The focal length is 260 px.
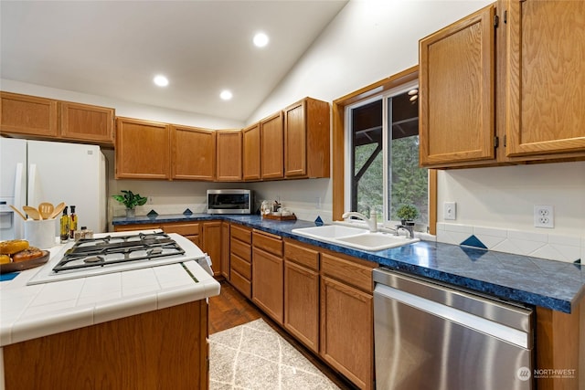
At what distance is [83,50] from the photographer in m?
2.56

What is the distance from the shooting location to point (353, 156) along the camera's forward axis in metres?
2.66

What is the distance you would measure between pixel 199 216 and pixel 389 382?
2831 millimetres

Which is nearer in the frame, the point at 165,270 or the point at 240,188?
the point at 165,270

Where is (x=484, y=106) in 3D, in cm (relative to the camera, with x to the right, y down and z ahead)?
(96, -44, 129)

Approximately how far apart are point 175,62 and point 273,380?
126 inches

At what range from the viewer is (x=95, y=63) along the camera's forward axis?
9.02ft

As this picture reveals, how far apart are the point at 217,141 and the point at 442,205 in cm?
309

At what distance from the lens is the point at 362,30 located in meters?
2.36

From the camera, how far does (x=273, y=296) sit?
93.4 inches

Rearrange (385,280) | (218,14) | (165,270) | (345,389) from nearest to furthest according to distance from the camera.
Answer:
(165,270), (385,280), (345,389), (218,14)

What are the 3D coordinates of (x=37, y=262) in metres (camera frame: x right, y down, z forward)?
(-1.10, 0.29, 1.11)

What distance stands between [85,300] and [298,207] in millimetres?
2492

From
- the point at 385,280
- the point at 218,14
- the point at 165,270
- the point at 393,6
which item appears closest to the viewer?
the point at 165,270

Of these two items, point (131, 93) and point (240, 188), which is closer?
point (131, 93)

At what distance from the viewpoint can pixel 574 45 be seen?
1.04 m

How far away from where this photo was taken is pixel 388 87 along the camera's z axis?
7.16ft

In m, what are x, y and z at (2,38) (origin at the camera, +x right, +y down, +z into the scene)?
(-2.59, -1.40, 2.31)

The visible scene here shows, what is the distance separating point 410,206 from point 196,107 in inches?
131

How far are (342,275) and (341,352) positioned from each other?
1.65ft

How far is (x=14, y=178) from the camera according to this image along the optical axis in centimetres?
229

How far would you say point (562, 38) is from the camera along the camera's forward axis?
106cm

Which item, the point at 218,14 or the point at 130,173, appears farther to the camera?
the point at 130,173
